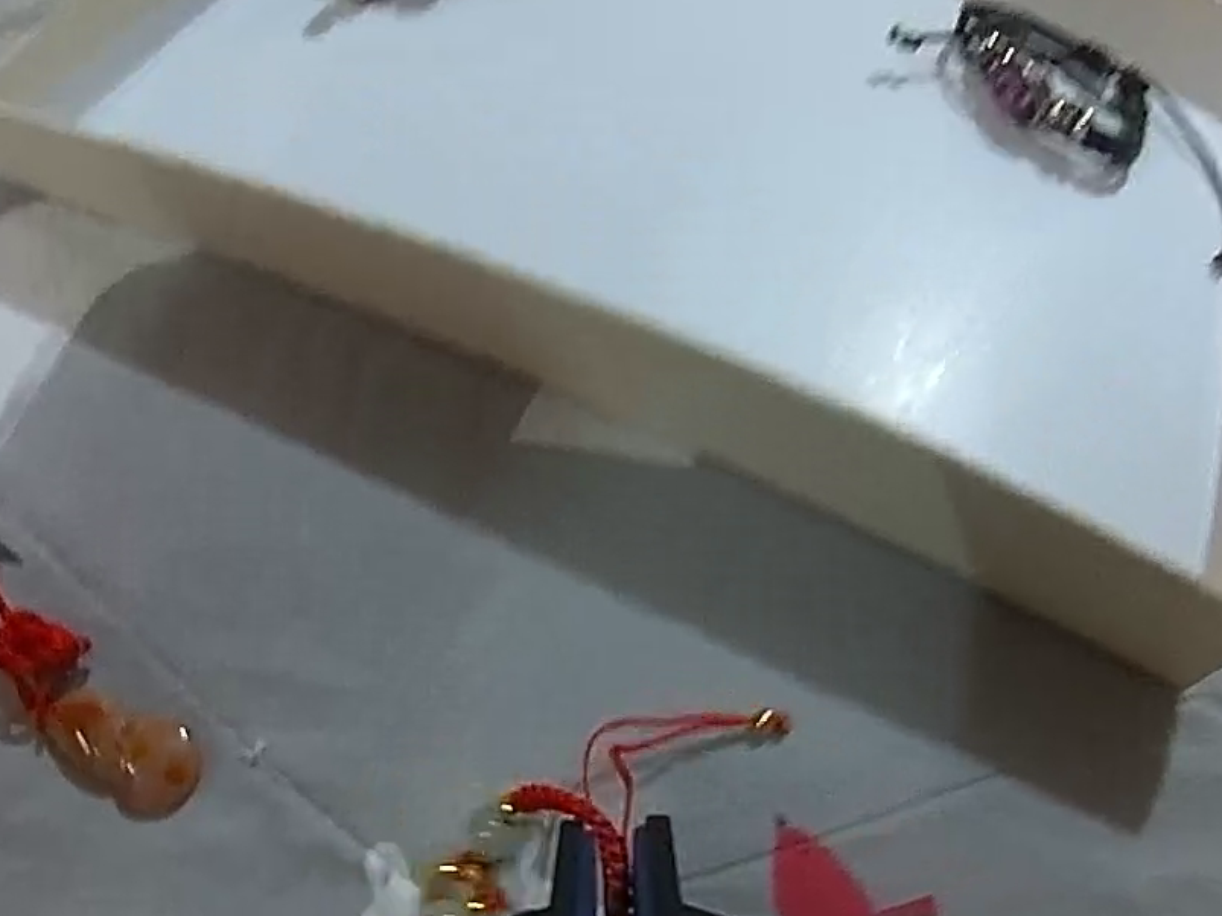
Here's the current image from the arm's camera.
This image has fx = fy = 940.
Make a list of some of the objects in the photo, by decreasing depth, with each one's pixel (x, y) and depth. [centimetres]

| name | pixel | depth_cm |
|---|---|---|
| orange stone pendant | [81, 729] | 15.2 |
| orange stone pendant | [162, 764] | 15.0 |

